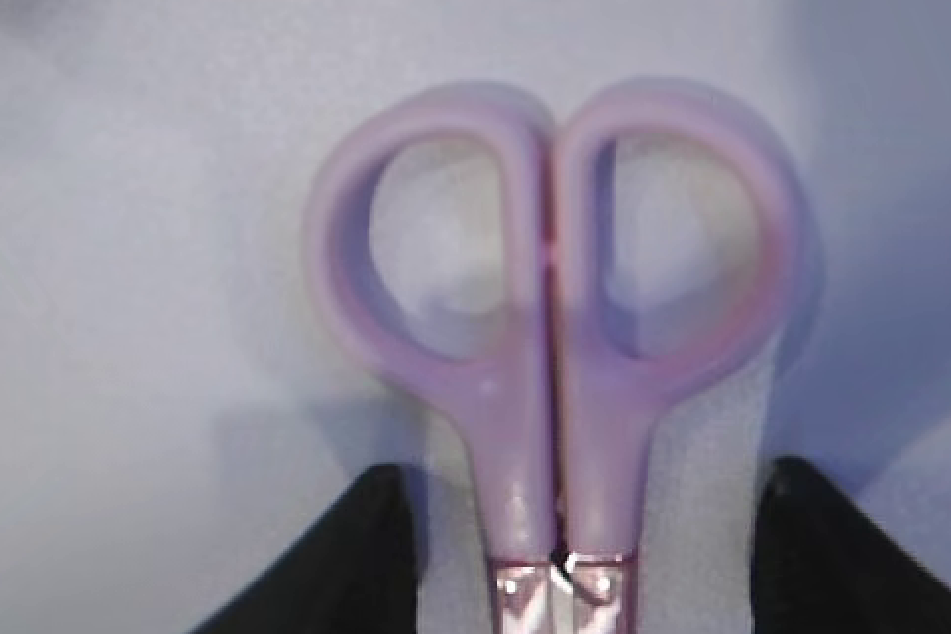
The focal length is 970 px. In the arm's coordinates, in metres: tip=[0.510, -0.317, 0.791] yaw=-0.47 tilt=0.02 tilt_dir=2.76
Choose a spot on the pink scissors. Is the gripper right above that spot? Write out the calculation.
Pink scissors: pixel (555, 343)
Spot straight below the gripper: (579, 490)
Offset right in the picture ≈ -0.003 m
Offset up in the picture ≈ 0.022 m
Picture right, in the arm's axes = (cos(yaw), sin(yaw)) = (cos(-0.47), sin(-0.47)) = (0.892, -0.453)
Picture up, in the arm's axes = (-sin(yaw), cos(yaw)) = (0.453, 0.892)
Move = offset right × picture right + offset up × picture up = -0.003 × (0.892, -0.453) + 0.022 × (0.453, 0.892) = (0.007, 0.021) m
Goal = tip + move = (0.510, -0.317) + (0.007, 0.021) = (0.517, -0.296) m
Length of the move = √(0.007² + 0.021²) = 0.022 m
Lined up (within 0.02 m)? 0.022 ≥ 0.02, so no
